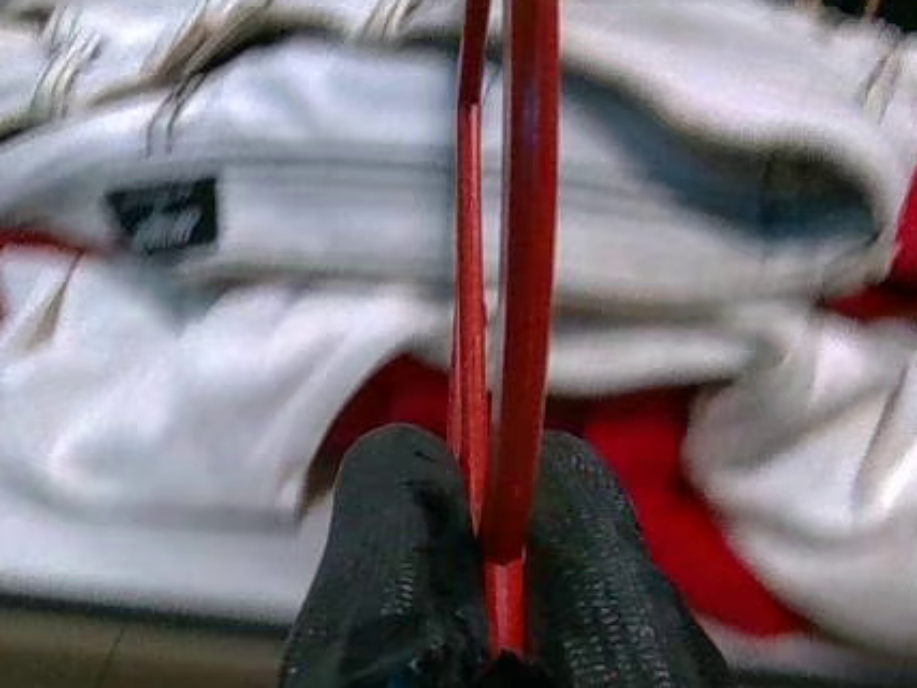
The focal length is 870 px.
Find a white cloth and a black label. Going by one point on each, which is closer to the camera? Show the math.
White cloth: pixel (900, 474), depth: about 21.8 cm
Black label: pixel (166, 220), depth: about 25.9 cm
Comparison: 21.8 < 25.9
Answer: white cloth
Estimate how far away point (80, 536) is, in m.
0.250
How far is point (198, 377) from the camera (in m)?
0.251
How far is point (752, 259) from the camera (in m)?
0.218
